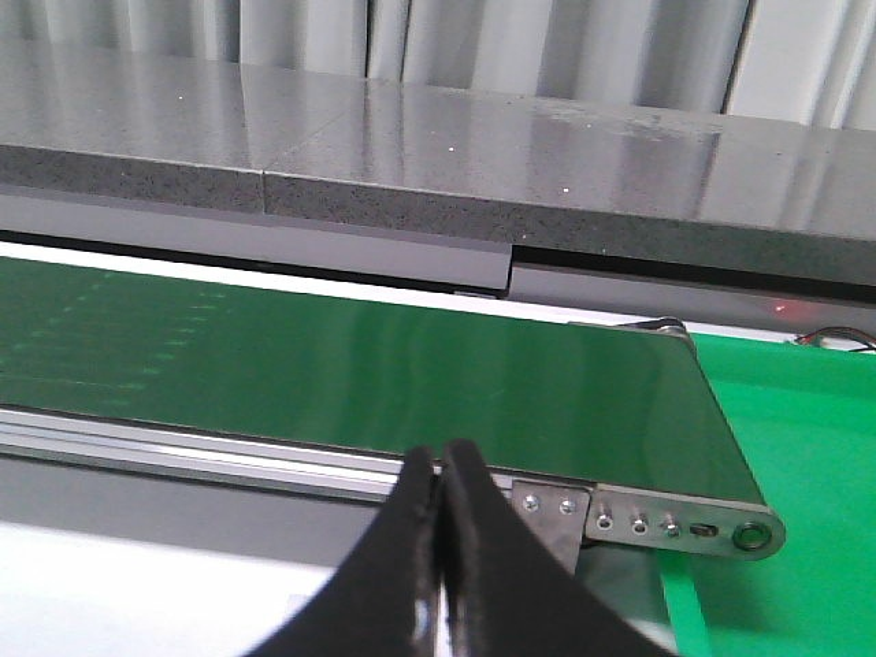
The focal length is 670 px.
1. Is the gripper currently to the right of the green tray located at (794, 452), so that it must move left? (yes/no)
No
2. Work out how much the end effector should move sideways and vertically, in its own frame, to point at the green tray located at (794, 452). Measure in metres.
Right by 0.225 m, then down by 0.164 m
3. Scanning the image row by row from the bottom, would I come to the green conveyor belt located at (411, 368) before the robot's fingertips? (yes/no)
No
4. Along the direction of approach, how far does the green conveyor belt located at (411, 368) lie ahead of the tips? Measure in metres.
0.226 m
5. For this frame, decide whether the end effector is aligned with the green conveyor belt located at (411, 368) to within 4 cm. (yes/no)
No
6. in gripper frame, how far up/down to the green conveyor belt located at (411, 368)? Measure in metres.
Down by 0.083 m
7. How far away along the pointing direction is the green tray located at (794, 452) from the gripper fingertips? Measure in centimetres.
27.8 cm
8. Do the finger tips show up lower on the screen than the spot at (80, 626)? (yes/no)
No
